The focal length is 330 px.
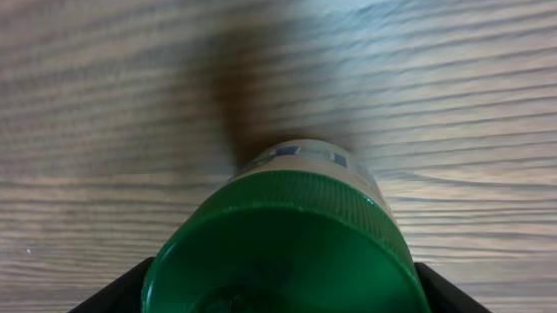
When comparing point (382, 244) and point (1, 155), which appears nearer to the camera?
point (382, 244)

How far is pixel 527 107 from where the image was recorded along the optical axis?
155 mm

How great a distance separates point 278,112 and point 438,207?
101 millimetres

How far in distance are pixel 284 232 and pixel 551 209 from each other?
0.184 meters

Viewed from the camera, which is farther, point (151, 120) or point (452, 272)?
point (452, 272)

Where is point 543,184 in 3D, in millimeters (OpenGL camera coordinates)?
(141, -15, -169)

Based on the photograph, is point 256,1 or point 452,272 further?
point 452,272

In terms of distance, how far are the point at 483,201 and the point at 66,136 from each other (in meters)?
0.220

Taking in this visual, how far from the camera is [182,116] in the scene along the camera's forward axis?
160 millimetres

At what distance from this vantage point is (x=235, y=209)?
66 millimetres

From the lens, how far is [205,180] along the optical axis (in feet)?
0.562

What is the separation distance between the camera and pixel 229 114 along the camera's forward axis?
0.160m

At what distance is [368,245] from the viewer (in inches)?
2.61

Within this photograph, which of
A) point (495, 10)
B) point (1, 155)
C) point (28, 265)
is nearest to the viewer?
point (495, 10)

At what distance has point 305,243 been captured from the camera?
0.217 feet

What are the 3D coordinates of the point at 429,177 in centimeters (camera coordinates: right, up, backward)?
(7.9, -1.1, -16.8)

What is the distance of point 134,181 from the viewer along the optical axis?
0.172 metres

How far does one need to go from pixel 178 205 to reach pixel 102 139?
0.051 metres

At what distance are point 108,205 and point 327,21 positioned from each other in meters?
0.146

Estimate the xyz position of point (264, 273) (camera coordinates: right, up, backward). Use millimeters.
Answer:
(-3, -24, -68)

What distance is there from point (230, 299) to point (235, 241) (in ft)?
0.045

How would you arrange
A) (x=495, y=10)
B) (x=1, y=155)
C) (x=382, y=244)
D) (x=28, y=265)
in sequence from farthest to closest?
(x=28, y=265)
(x=1, y=155)
(x=495, y=10)
(x=382, y=244)

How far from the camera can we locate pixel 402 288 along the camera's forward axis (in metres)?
0.068
